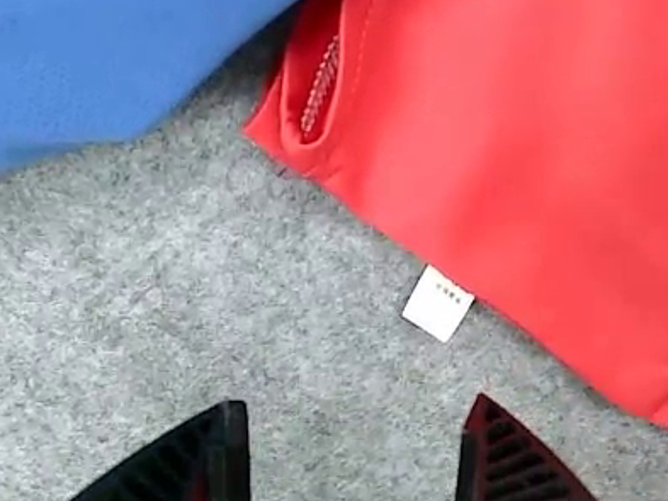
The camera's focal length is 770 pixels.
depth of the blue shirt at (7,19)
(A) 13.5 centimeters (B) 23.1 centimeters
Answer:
A
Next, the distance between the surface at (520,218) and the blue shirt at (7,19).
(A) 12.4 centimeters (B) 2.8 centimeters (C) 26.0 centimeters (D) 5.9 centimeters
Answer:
A
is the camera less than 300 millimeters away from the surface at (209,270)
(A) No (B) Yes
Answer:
B
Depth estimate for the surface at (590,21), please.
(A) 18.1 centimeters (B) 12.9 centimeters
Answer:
A
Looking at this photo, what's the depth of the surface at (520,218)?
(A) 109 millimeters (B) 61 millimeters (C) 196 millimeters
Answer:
C
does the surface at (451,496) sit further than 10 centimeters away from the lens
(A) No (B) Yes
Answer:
B
